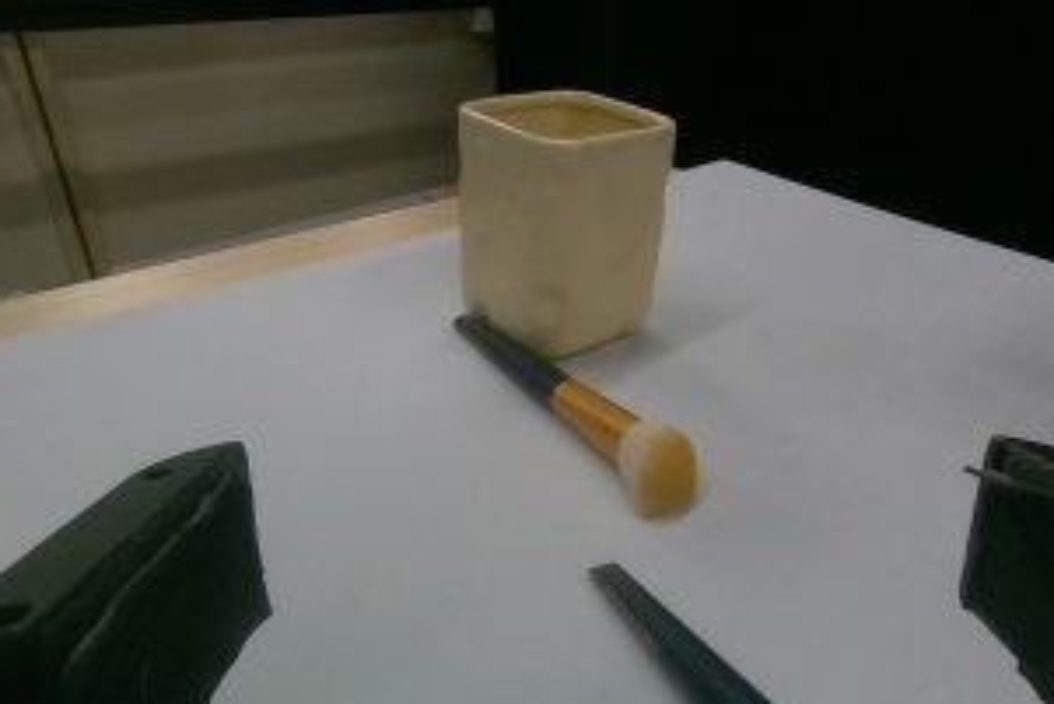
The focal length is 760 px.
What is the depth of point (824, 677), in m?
0.233
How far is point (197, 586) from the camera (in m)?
0.077
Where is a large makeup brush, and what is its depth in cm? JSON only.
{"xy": [646, 446], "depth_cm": 28.8}
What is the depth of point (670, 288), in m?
0.455
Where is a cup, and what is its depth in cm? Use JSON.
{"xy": [565, 148], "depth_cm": 31.4}
